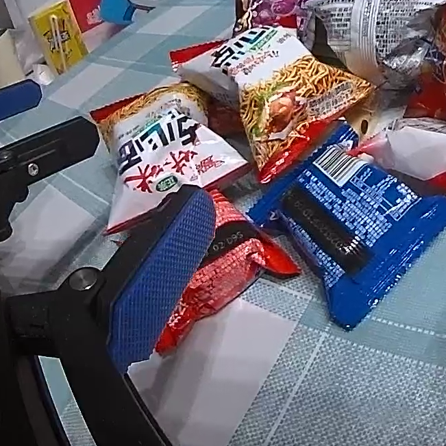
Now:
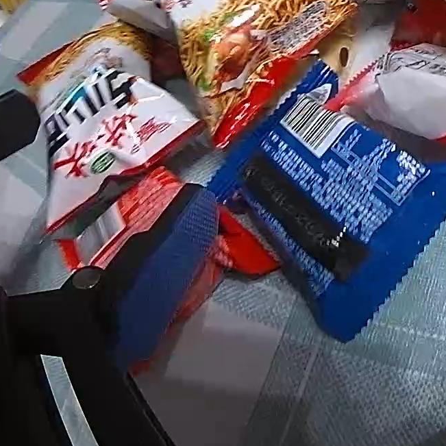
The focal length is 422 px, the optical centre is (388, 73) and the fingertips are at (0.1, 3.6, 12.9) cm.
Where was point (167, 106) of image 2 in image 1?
[223, 149]
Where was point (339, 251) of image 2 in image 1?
[350, 253]
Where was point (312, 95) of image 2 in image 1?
[338, 146]
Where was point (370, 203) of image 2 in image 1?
[375, 217]
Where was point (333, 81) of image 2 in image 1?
[354, 139]
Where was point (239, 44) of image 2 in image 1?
[286, 105]
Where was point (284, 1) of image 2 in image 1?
[321, 78]
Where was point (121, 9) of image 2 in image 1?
[191, 72]
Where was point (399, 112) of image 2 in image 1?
[402, 158]
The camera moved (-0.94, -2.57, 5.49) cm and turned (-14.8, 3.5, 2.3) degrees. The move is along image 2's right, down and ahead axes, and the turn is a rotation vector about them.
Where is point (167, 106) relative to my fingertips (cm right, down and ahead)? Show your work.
In image 1: (223, 149)
Lens distortion: significant, but it mostly cancels in the depth
Without the rotation = (223, 149) rotated by (14.8, -3.5, -2.3) degrees = (196, 47)
Shift in y = 47 - 106 = -59 px
Pixels from centre = 47 - 73 = -26 px
Depth = (focal length * move down - pixels from centre * move ahead) / shift = (422 * (-2.57) - (-26) * 5.49) / (-59) = (-1084.54 - (-142.74)) / (-59) = -941.8 / (-59) = 16.0 cm
Right of the camera ≈ -9.4 cm
Down from the camera ≈ 1.4 cm
From the fingertips = (right, down, depth) - fingertips = (-9.4, 1.4, 16.0) - (0.1, 3.6, 12.9) = (-9.5, -2.2, 3.1) cm
Is that point where the fingertips would close? no
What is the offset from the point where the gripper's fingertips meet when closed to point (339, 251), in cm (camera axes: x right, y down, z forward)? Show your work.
In image 1: (350, 253)
Lens distortion: significant, but it mostly cancels in the depth
Without the rotation = (350, 253) rotated by (14.8, -3.5, -2.3) degrees = (332, 137)
Shift in y = 137 - 251 = -114 px
Pixels from centre = 137 - 73 = 64 px
Depth = (focal length * move down - pixels from centre * move ahead) / shift = (422 * (-2.57) - 64 * 5.49) / (-114) = (-1084.54 - 351.36) / (-114) = -1435.9 / (-114) = 12.6 cm
Right of the camera ≈ -1.6 cm
Down from the camera ≈ 5.7 cm
From the fingertips = (right, down, depth) - fingertips = (-1.6, 5.7, 12.6) - (0.1, 3.6, 12.9) = (-1.7, 2.1, -0.3) cm
Is that point where the fingertips would close? no
